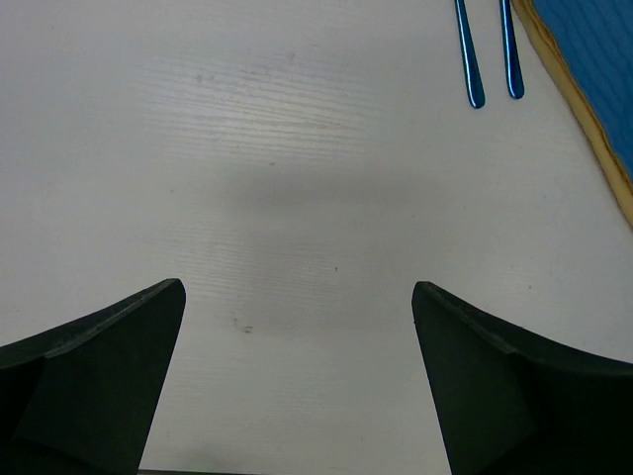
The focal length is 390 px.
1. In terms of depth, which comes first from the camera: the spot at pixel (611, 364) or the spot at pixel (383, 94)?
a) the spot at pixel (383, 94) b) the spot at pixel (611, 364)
b
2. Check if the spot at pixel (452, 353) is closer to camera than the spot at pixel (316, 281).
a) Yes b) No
a
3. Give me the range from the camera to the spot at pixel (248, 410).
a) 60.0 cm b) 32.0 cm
b
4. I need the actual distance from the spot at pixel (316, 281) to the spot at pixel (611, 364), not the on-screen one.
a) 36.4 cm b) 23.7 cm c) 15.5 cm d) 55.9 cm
b
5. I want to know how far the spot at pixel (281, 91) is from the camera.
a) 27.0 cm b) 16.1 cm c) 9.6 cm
a
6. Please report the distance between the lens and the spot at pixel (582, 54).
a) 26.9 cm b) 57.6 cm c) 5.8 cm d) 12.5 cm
a
